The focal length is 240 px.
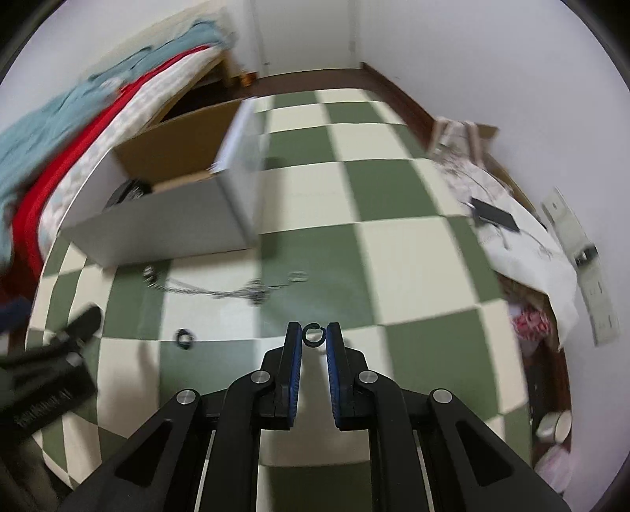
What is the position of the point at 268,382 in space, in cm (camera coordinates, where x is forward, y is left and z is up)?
(6.9, 1.4, -3.6)

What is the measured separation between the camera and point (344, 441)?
11.1 centimetres

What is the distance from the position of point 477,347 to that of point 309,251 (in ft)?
0.449

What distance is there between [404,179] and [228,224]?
16.1 centimetres

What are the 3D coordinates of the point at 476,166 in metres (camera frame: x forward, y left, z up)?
(0.589, -0.511, 0.317)

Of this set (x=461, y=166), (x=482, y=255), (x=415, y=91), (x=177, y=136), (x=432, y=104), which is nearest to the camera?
(x=482, y=255)

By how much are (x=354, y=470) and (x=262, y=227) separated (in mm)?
183

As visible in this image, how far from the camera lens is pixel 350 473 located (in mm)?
100

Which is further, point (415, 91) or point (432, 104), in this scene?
point (415, 91)

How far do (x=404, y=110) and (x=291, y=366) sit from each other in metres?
1.578

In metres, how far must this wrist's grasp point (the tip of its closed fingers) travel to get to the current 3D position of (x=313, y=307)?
0.026

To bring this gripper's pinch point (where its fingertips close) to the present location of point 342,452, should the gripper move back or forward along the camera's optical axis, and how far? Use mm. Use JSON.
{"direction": "back", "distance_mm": 22}

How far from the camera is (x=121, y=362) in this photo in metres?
0.137

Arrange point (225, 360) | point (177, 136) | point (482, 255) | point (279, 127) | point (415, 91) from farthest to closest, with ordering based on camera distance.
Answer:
point (415, 91) > point (279, 127) > point (177, 136) > point (482, 255) > point (225, 360)

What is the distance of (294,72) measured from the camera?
1.691 meters

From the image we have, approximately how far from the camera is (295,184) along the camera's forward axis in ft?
0.690

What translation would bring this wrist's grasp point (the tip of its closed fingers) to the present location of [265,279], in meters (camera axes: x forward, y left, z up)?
(0.036, 0.034, 0.029)

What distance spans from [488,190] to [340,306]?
26.72 inches

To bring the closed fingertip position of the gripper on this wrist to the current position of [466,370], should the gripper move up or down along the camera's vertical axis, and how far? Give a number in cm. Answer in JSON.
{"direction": "down", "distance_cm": 2.9}

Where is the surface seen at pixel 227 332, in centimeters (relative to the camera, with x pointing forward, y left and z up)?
(14.8, 5.6, -4.3)

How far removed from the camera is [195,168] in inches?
9.16

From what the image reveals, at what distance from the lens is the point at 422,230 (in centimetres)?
17.7

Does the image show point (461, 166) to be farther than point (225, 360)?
Yes

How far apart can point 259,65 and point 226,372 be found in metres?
2.396

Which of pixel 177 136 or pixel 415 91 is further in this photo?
pixel 415 91

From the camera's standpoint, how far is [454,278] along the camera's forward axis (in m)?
0.155

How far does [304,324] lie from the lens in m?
0.147
